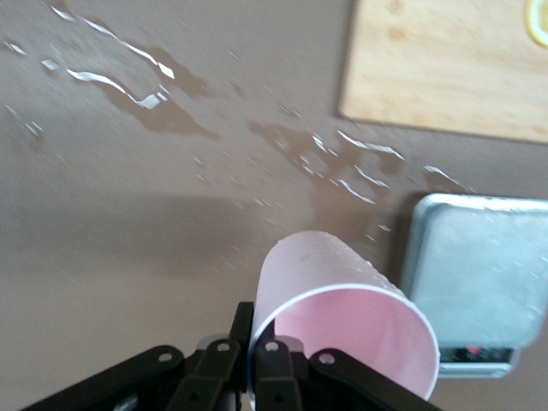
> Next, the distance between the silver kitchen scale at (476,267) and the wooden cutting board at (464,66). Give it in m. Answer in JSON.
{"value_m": 0.179}
